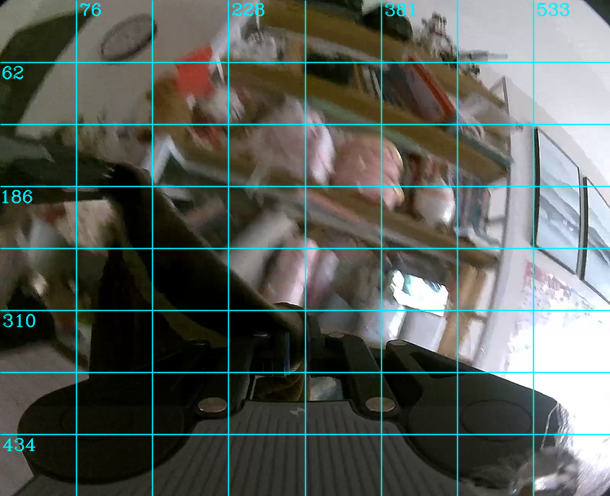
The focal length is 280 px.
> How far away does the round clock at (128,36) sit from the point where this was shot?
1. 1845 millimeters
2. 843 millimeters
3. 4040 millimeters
2
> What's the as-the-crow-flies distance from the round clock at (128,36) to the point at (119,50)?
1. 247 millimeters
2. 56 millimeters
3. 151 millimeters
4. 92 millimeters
4
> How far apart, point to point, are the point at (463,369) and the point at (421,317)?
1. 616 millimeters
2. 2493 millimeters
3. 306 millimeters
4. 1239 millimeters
1
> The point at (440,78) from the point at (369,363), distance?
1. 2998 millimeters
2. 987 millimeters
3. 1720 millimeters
2
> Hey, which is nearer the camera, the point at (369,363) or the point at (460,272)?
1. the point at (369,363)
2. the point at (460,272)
1
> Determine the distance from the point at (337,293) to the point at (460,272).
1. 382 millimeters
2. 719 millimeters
1
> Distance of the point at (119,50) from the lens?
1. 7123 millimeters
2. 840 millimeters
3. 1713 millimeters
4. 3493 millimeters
2
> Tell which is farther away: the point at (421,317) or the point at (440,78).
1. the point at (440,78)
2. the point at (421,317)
1
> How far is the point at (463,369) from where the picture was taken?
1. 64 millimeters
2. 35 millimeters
1
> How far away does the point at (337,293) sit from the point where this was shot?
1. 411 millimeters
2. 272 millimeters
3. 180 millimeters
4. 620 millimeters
4
